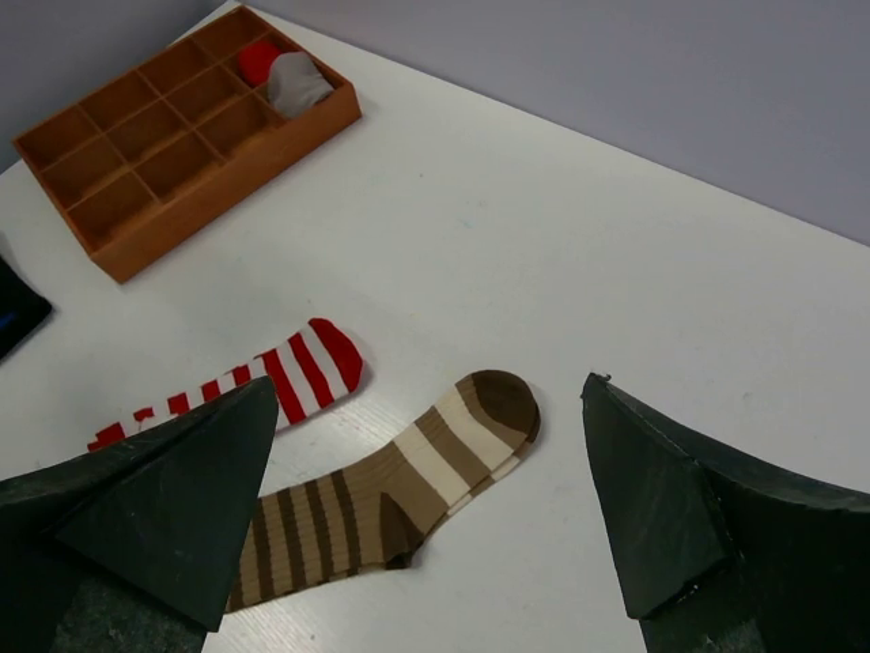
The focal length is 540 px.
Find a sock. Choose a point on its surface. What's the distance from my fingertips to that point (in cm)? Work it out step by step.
Where the fingertips would meet: pixel (426, 390), depth ≈ 14.9 cm
Sock: pixel (348, 523), depth ≈ 43.2 cm
Ahead = object depth - fingertip depth = 43.2 - 14.9 = 28.3 cm
Right of the fingertips ≈ -7.4 cm
Down from the fingertips ≈ 14.3 cm
Distance = sqrt(ahead^2 + right^2 + down^2) = sqrt(28.3^2 + (-7.4)^2 + 14.3^2) = 32.6 cm
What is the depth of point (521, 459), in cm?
44.5
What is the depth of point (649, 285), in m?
0.513
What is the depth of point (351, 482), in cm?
44.9
